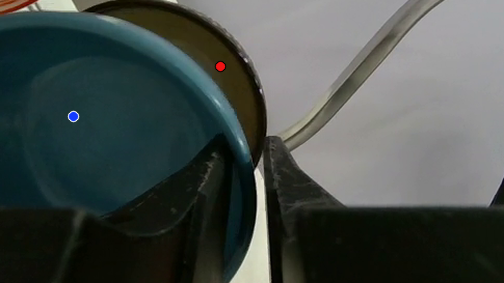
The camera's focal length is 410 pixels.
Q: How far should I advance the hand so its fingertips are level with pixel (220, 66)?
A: 43mm.
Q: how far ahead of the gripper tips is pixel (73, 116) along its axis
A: 16mm.
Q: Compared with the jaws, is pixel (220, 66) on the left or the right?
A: Left.
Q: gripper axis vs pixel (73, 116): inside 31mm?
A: Nope.
